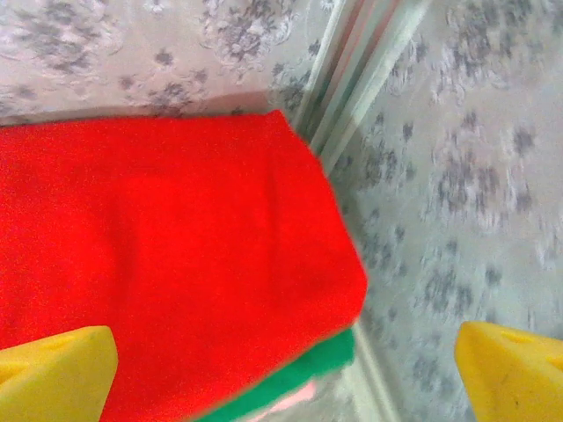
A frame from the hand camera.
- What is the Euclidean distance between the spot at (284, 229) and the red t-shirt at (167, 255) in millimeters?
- The distance is about 80 mm.
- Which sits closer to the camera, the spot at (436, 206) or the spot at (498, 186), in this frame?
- The spot at (498, 186) is nearer.
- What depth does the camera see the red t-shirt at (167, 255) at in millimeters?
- About 215 mm from the camera.
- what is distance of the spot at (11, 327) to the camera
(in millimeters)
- Close to 180 mm.
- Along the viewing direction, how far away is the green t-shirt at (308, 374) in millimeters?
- Roughly 241 mm.
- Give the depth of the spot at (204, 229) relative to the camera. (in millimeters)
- The depth is 229 mm.
